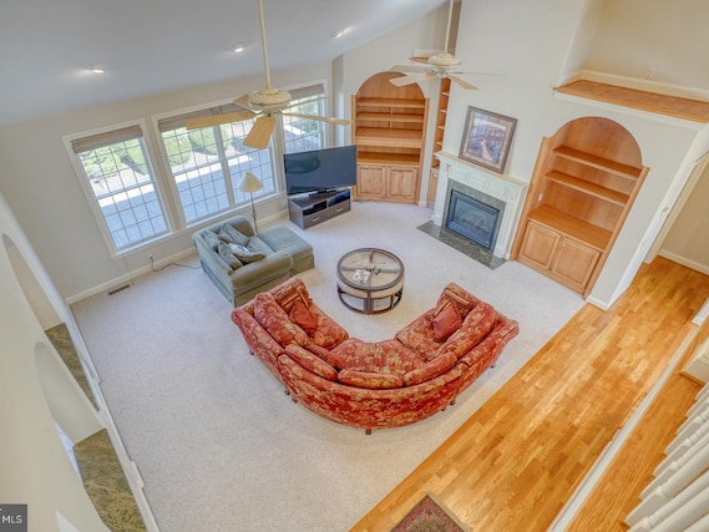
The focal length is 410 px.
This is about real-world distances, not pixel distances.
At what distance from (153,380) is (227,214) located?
11.3 feet

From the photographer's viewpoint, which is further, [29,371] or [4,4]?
[4,4]

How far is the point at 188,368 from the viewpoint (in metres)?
5.24

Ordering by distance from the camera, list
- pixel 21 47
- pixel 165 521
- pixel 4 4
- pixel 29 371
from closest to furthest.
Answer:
pixel 29 371, pixel 4 4, pixel 21 47, pixel 165 521

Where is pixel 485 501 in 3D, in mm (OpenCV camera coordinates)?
(1265, 2287, 3992)

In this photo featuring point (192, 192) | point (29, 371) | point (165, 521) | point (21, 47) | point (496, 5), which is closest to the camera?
point (29, 371)

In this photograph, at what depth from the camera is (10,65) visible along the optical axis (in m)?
3.23

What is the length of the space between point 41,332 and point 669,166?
660 cm

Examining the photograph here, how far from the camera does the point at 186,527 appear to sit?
12.4 feet

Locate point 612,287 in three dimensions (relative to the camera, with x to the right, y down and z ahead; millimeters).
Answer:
(3738, 307, 6039)

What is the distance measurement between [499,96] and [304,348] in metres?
4.63

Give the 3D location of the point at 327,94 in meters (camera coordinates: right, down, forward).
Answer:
(-0.53, -3.29, 7.76)

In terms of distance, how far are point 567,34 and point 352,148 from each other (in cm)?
376

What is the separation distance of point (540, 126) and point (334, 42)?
3348mm

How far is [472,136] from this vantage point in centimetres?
669

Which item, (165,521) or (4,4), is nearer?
(4,4)

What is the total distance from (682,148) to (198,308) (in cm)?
661

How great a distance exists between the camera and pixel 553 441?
4508mm

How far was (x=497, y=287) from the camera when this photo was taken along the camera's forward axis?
6604 millimetres

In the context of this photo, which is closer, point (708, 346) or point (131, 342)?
point (708, 346)

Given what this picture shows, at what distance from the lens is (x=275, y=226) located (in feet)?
25.0

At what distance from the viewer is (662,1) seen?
4.94 m

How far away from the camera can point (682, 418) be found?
7.89 ft
